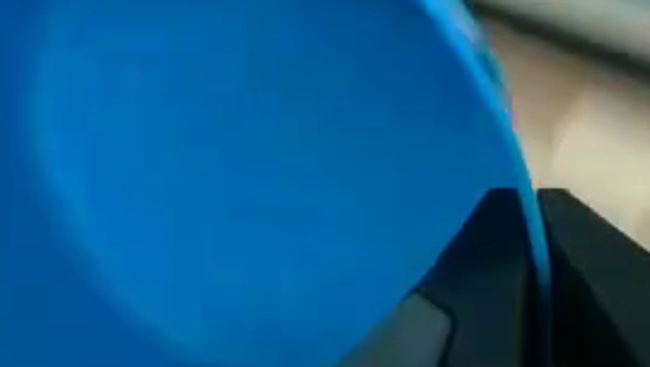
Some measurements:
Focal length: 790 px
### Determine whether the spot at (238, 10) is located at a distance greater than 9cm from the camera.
yep

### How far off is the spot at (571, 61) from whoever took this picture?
38.4cm

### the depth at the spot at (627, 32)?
37.7cm

